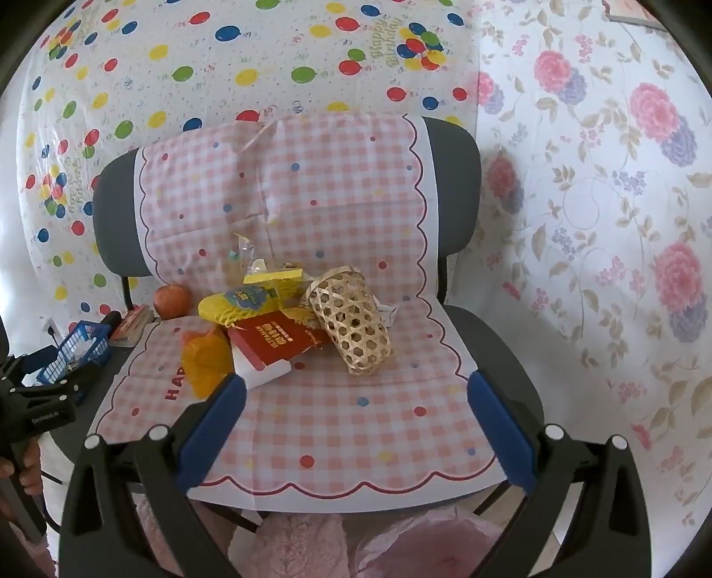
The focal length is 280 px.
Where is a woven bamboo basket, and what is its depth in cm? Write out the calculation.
Pixel: (352, 329)
Edge pixels: (322, 275), (383, 362)
Apparent size = √((383 − 322)² + (362 − 275)²) = 106 px
Real size ≈ 13.9 cm
Depth = focal length × real size ÷ apparent size = 280 × 13.9 ÷ 106 = 36.7 cm
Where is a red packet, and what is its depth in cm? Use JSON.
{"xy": [276, 340], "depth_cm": 33.1}
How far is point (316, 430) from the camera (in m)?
0.289
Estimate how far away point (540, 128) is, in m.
0.411
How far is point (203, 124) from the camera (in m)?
0.428
